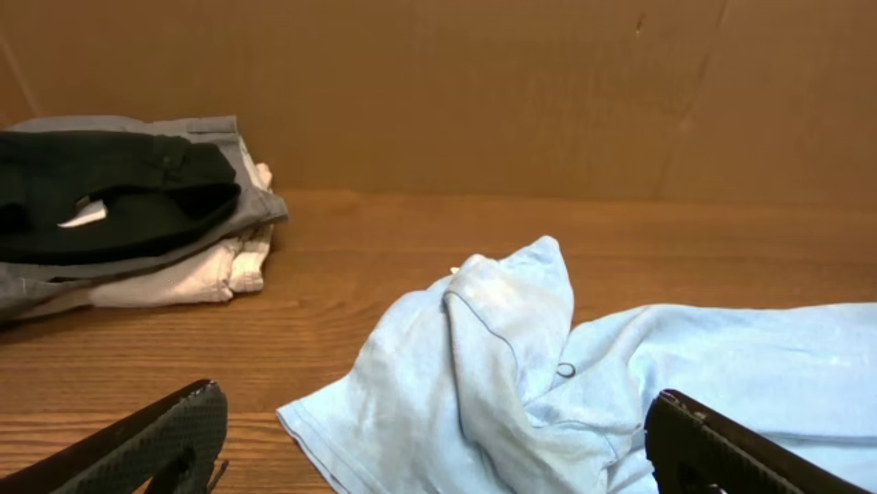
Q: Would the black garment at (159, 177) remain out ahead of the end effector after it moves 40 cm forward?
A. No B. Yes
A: A
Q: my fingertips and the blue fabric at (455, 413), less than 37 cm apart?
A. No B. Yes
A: B
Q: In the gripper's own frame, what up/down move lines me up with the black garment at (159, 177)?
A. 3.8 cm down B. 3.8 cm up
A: A
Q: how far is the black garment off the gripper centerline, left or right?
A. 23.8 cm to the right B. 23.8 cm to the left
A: B
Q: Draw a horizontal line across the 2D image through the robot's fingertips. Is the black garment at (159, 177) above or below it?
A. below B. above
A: B
